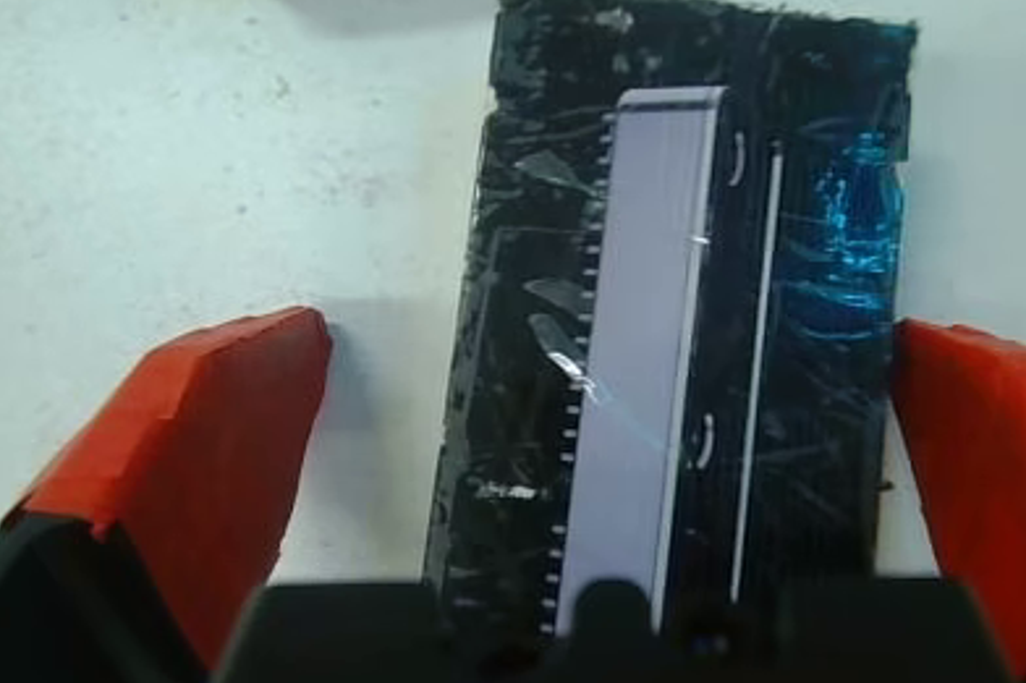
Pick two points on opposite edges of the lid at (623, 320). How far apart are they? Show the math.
True span ≈ 5.3 cm
Edge pixels: (465, 300), (888, 355)
Span in the image = √((888 − 465)² + (355 − 300)²) = 427 px
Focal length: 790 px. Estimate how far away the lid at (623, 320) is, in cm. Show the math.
Distance = focal length × true span / span in the image = 790 × 5.3 / 427 = 9.8 cm
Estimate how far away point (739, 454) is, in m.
0.095
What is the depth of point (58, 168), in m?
0.122
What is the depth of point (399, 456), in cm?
12.1
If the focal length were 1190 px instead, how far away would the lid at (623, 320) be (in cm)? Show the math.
Distance = focal length × true span / span in the image = 1190 × 5.3 / 427 = 14.8 cm
